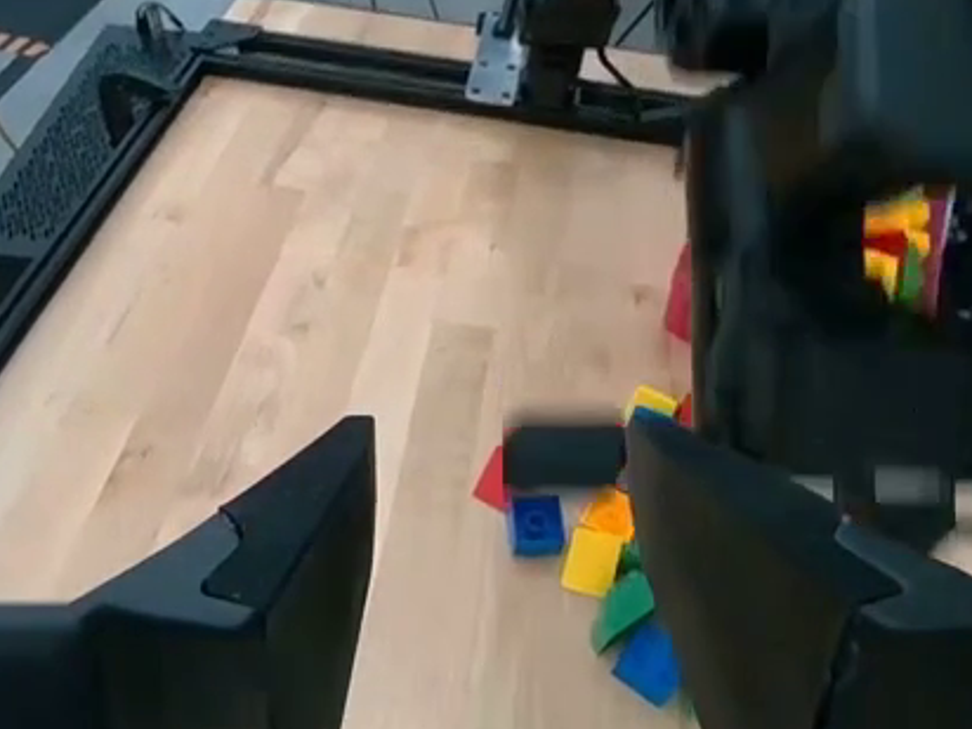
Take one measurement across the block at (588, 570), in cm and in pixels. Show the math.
Real size ≈ 3.9 cm
Endpoints: (583, 593), (599, 532)
Size in pixels = √((599 − 583)² + (593 − 532)²) = 63 px
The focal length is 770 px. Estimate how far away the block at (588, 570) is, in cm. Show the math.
Distance = focal length × real size ÷ size in pixels = 770 × 3.9 ÷ 63 = 47.7 cm
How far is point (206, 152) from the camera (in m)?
0.725
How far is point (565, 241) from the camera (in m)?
0.678
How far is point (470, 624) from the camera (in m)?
0.456
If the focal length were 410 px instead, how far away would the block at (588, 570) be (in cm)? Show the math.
Distance = focal length × real size ÷ size in pixels = 410 × 3.9 ÷ 63 = 25.4 cm
